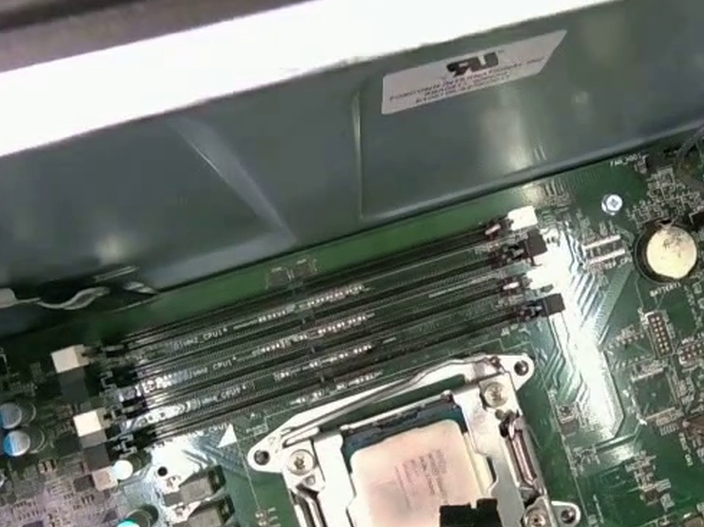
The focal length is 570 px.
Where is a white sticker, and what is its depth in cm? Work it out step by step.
Location: (493, 66)
Edges: (383, 95), (555, 50)
Span in the image = √((555 − 383)² + (95 − 50)²) = 178 px
True span ≈ 3.0 cm
Depth = focal length × true span / span in the image = 570 × 3.0 / 178 = 9.6 cm
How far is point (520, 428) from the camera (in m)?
0.198
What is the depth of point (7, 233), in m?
0.106
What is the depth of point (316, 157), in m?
0.111
